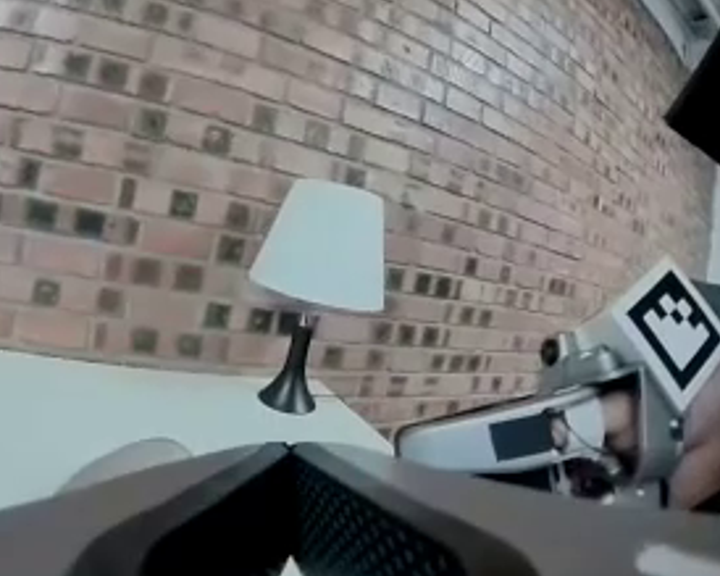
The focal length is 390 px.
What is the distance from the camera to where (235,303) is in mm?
672

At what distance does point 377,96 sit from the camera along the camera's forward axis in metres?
0.74

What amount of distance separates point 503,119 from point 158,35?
2.664 feet

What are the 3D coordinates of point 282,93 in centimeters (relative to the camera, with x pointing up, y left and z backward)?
(34.4, 12.9, -63.8)

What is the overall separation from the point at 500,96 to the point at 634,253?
97.7 centimetres

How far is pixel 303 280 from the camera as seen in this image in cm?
53.8

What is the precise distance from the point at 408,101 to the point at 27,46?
0.72 meters

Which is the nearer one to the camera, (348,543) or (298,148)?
(348,543)

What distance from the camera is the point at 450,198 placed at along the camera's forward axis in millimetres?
889

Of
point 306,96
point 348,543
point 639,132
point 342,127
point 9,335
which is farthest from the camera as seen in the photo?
point 639,132

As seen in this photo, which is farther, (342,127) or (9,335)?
(342,127)

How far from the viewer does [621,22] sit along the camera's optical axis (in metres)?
1.24

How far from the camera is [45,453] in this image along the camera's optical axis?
330 mm

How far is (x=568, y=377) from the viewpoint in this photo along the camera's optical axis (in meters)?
0.23

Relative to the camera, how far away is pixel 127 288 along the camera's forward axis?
567 mm

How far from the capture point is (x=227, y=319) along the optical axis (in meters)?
0.67

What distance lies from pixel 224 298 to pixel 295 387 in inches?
7.69

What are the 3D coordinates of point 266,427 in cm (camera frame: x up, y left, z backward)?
(-20.4, 12.9, -55.5)

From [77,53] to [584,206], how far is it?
4.528 feet

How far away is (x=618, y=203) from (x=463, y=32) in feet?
2.95

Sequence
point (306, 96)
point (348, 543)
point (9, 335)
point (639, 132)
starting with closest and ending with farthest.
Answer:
point (348, 543) → point (9, 335) → point (306, 96) → point (639, 132)

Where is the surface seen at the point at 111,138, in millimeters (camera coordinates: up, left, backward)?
(229, 379, -504)
